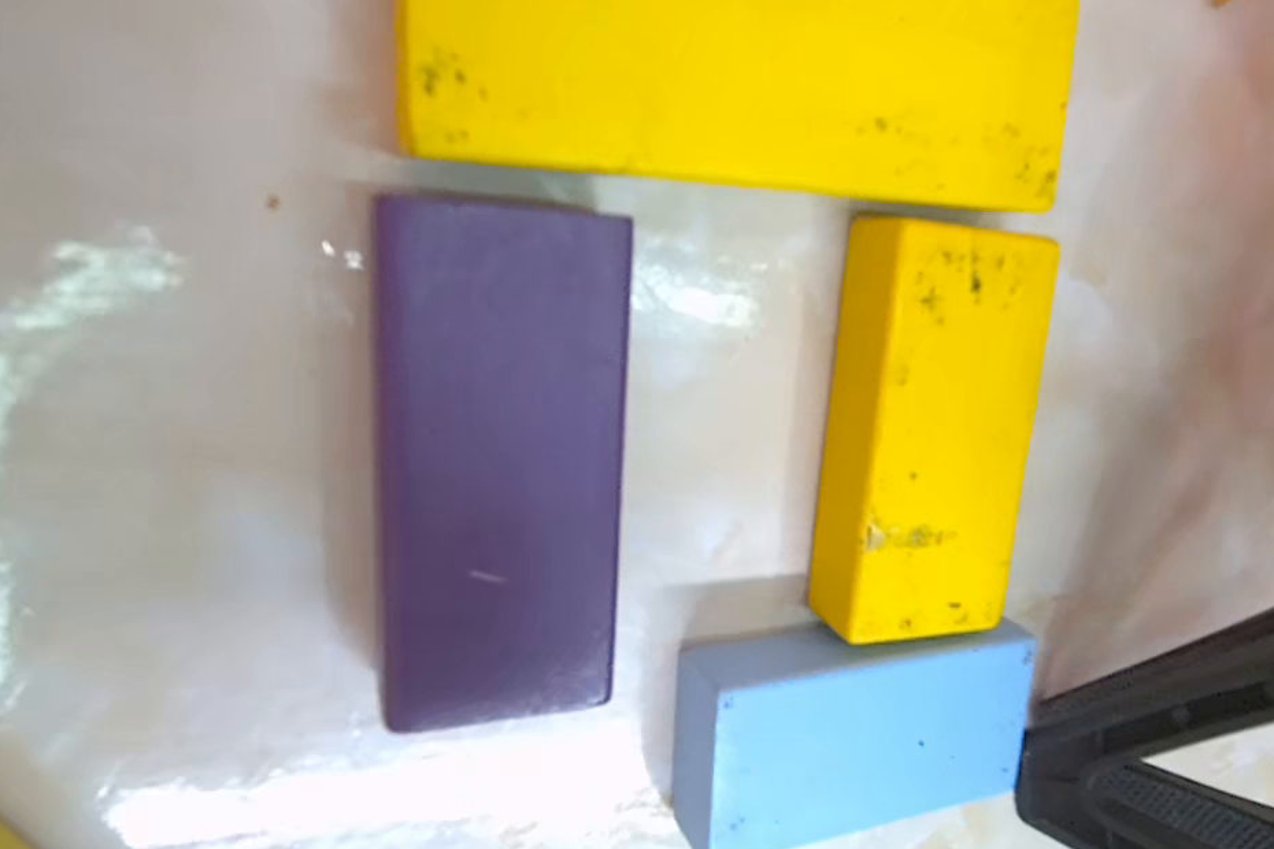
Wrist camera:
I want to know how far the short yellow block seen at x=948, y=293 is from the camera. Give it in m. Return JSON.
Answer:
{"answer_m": 0.132}
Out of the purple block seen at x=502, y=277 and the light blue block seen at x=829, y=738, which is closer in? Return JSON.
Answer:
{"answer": "purple block"}
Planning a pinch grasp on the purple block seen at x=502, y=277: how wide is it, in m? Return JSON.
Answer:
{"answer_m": 0.028}
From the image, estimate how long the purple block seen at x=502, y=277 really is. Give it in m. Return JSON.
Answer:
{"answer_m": 0.059}
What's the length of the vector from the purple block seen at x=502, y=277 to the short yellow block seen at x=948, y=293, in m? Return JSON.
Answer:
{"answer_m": 0.063}
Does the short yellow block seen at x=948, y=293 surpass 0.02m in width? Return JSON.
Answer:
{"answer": true}
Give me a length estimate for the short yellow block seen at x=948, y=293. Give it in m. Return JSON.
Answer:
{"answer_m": 0.058}
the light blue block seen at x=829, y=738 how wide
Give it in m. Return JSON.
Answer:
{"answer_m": 0.030}
